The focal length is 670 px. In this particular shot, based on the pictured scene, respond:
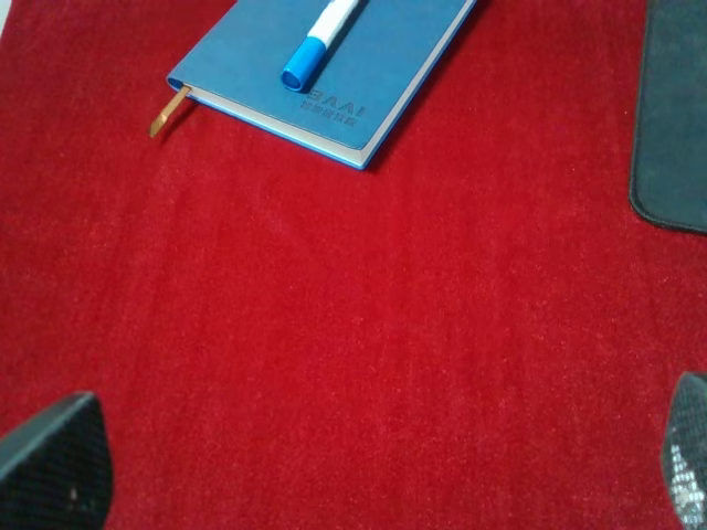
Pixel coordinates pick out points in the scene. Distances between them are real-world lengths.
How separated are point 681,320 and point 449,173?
0.167 m

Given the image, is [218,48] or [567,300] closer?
[567,300]

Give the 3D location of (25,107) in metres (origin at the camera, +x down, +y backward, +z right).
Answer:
(-0.114, -0.508, -0.244)

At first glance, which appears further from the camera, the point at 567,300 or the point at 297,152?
the point at 297,152

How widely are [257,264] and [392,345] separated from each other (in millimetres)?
102

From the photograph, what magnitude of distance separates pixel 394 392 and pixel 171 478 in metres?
0.124

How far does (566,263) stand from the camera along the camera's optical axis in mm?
409

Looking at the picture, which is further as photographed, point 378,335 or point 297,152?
point 297,152

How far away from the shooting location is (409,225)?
0.432 metres

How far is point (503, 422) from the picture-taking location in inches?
13.89

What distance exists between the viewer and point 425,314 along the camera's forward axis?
0.395 meters

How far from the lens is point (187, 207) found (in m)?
0.451

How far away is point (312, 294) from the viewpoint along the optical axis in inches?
16.09

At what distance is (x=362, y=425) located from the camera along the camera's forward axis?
357 mm

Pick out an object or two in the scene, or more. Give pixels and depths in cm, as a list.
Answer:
- notebook (376, 66): 47.4 cm

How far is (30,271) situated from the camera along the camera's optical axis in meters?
0.432

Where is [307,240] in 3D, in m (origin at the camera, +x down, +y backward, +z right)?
(-0.013, -0.431, -0.029)

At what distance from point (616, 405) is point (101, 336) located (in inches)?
11.54
